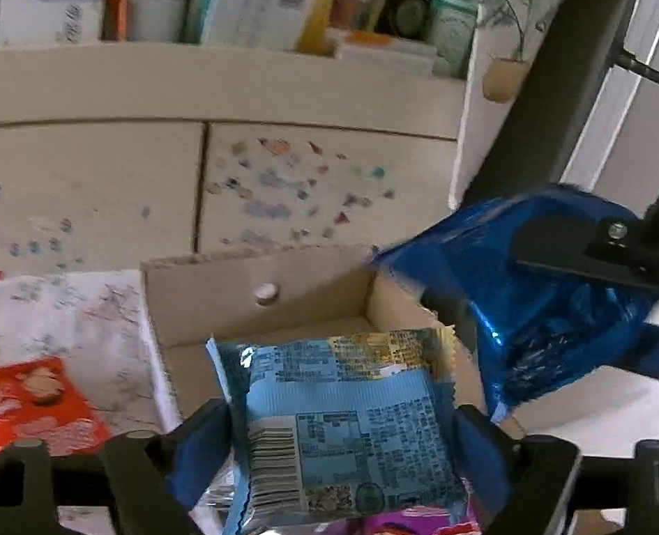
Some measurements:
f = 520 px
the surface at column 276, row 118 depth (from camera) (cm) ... 40.2
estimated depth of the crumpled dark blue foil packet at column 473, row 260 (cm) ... 13.4
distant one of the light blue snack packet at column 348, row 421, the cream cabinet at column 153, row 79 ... cream cabinet
